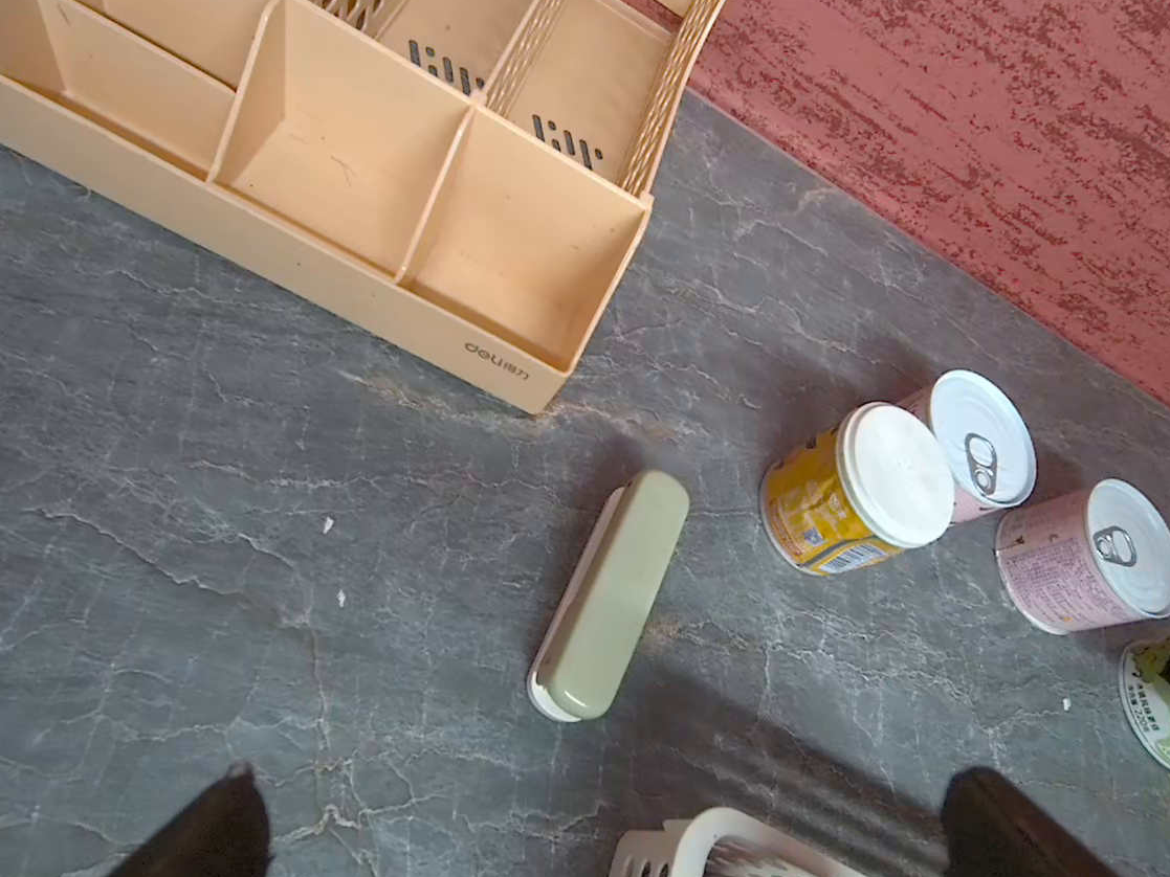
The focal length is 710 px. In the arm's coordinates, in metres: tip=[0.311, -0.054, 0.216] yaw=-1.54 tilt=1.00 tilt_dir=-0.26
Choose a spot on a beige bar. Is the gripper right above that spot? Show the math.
Beige bar: pixel (614, 613)
Going straight down, the gripper lands at: (380, 798)
Offset right in the picture ≈ 0.078 m
Offset up in the picture ≈ 0.062 m
Picture right, in the arm's axes = (cos(yaw), sin(yaw)) = (cos(-1.54), sin(-1.54)) = (0.031, -1.000)
Picture up, in the arm's axes = (-sin(yaw), cos(yaw)) = (1.000, 0.031)
Move = offset right × picture right + offset up × picture up = 0.078 × (0.031, -1.000) + 0.062 × (1.000, 0.031) = (0.064, -0.076) m
Target = tip + move = (0.311, -0.054) + (0.064, -0.076) = (0.375, -0.130) m
Distance to move = √(0.064² + (-0.076)²) = 0.099 m
Lined up (within 0.02 m)? 0.099 ≥ 0.02, so no
